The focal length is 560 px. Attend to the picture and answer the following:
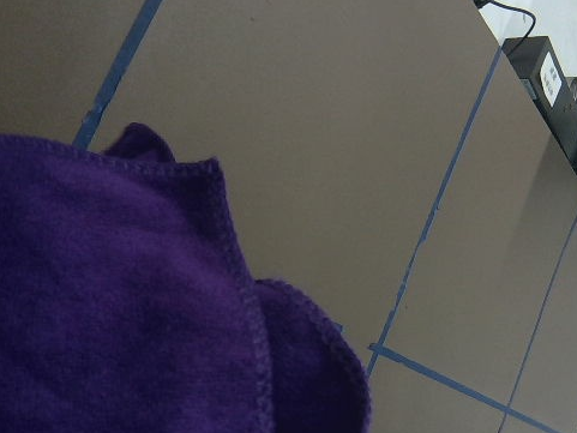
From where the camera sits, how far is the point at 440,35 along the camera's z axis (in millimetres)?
606

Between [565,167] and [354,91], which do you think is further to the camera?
[565,167]

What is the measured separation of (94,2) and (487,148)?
524 millimetres

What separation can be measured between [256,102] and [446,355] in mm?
457

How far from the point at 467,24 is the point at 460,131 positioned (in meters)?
0.121

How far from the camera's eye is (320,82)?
497 millimetres

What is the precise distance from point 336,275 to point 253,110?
7.55 inches

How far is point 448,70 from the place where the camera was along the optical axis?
24.61 inches

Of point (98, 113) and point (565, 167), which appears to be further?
point (565, 167)

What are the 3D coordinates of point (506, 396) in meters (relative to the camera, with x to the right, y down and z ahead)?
(0.352, 0.290, 0.888)

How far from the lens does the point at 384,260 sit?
1.981ft

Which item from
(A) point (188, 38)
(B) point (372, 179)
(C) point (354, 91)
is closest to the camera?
(A) point (188, 38)

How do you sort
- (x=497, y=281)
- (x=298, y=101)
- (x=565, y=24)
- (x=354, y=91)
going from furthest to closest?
(x=565, y=24), (x=497, y=281), (x=354, y=91), (x=298, y=101)

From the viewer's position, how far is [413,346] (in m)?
0.671

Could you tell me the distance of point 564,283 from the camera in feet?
3.210

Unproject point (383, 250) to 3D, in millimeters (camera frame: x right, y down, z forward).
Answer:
(102, 36, 599)

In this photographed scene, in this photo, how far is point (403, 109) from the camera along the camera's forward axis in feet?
1.913

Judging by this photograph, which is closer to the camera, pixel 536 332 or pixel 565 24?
pixel 536 332

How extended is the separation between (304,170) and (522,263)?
1.632 ft

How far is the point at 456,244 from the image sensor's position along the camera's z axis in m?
0.700

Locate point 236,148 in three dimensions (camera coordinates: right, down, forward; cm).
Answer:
(-4.1, -5.5, 44.7)

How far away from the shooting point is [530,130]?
787 mm

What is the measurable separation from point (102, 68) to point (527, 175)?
64.0 centimetres
